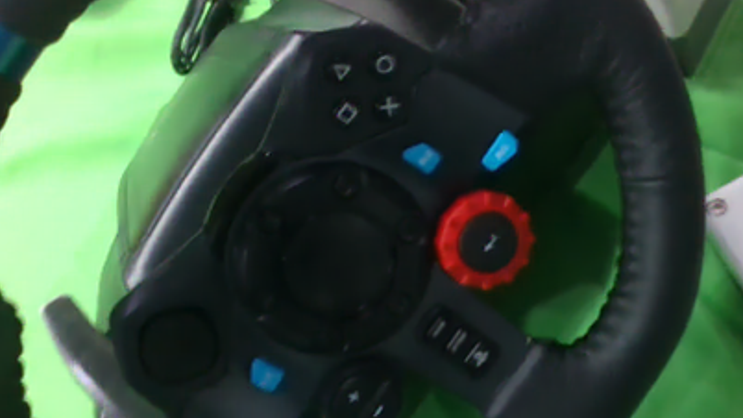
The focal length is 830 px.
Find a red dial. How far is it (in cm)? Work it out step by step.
Position in the image: (485, 239)
Edges: (450, 275), (518, 207)
Apparent span = √((518 - 450)² + (275 - 207)²) = 96 px
Real span ≈ 3.5 cm
Distance = focal length · real span / apparent span = 830 · 3.5 / 96 = 30.3 cm
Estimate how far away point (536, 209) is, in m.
0.429
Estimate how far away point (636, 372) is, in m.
0.320
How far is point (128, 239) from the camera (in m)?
0.351
